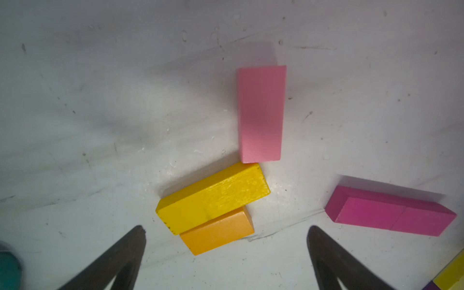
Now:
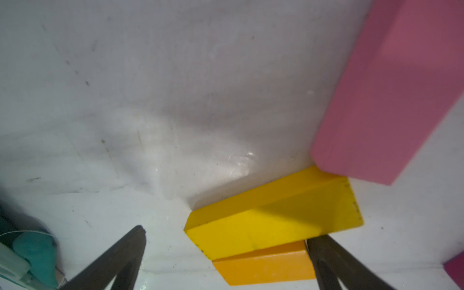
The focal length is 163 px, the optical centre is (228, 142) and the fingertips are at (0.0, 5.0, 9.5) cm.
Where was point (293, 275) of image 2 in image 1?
[238, 233]
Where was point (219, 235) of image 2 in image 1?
[181, 212]
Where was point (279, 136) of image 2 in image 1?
[213, 138]
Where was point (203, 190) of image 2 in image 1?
[167, 182]
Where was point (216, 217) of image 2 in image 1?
[178, 198]
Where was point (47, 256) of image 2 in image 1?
[13, 280]
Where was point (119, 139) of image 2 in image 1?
[98, 151]
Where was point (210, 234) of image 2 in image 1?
[174, 212]
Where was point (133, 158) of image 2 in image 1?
[110, 165]
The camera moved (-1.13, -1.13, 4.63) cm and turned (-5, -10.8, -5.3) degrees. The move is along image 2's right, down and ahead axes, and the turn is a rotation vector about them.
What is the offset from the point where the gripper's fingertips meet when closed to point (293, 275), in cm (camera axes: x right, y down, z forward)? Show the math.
In image 1: (238, 233)
Lens distortion: small
Corrected for the turn = (238, 233) rotated by (5, 10.8, 5.3) degrees = (261, 219)
Shift in y = 219 - 275 = -56 px
Pixels from centre = 219 - 142 = 77 px
Depth = (focal length * move down - pixels from centre * move ahead) / shift = (163 * (-1.13) - 77 * 4.63) / (-56) = (-184.19 - 356.51) / (-56) = -540.7 / (-56) = 9.7 cm
Right of the camera ~ 3.9 cm
Down from the camera ~ 7.4 cm
From the fingertips = (right, down, depth) - fingertips = (3.9, 7.4, 9.7) - (0.0, 5.0, 9.5) = (3.9, 2.4, 0.2) cm
Is that point where the fingertips would close? no
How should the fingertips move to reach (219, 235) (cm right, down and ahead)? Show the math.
In image 1: (181, 212)
Lens distortion: small
Corrected for the turn = (181, 212) rotated by (5, 10.8, 5.3) degrees = (209, 191)
Shift in y = 191 - 235 = -44 px
Pixels from centre = 191 - 142 = 49 px
Depth = (focal length * move down - pixels from centre * move ahead) / shift = (163 * (-1.13) - 49 * 4.63) / (-44) = (-184.19 - 226.87) / (-44) = -411.06 / (-44) = 9.3 cm
Right of the camera ~ -0.5 cm
Down from the camera ~ 5.0 cm
From the fingertips = (right, down, depth) - fingertips = (-0.5, 5.0, 9.3) - (0.0, 5.0, 9.5) = (-0.5, 0.0, -0.2) cm
Is that point where the fingertips would close? yes
